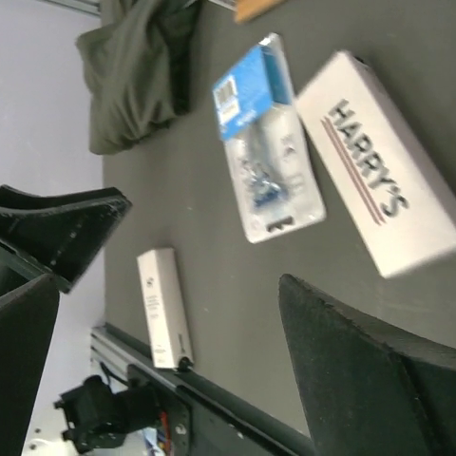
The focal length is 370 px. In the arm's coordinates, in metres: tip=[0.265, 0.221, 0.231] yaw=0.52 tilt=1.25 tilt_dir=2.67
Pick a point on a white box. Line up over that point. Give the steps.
White box: at (410, 220)
Spot straight below the gripper: (404, 269)
Error right in the image ≈ 0.006 m
Error up in the image ≈ 0.032 m
Image right, in the arm's axes = (cos(yaw), sin(yaw)) = (cos(0.52), sin(0.52)) = (0.868, 0.497)
Image up, in the arm's axes = (-sin(yaw), cos(yaw)) = (-0.497, 0.868)
Move = error right × image right + error up × image up = 0.006 × (0.868, 0.497) + 0.032 × (-0.497, 0.868) = (-0.011, 0.031) m
New position = tip + move = (0.265, 0.221) + (-0.011, 0.031) = (0.254, 0.252) m
Distance to move = √((-0.011)² + 0.031²) = 0.033 m
Lined up before the move (within 0.02 m)? 0.033 ≥ 0.02, so no
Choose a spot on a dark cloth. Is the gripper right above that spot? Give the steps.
Dark cloth: at (136, 56)
Spot straight below the gripper: (404, 269)
Error right in the image ≈ -0.276 m
Error up in the image ≈ 0.249 m
Image right, in the arm's axes = (cos(yaw), sin(yaw)) = (cos(0.52), sin(0.52)) = (0.868, 0.497)
Image up, in the arm's axes = (-sin(yaw), cos(yaw)) = (-0.497, 0.868)
Move = error right × image right + error up × image up = -0.276 × (0.868, 0.497) + 0.249 × (-0.497, 0.868) = (-0.363, 0.079) m
New position = tip + move = (0.265, 0.221) + (-0.363, 0.079) = (-0.098, 0.300) m
Distance to move = √((-0.363)² + 0.079²) = 0.371 m
Lined up (within 0.02 m)? 0.371 ≥ 0.02, so no
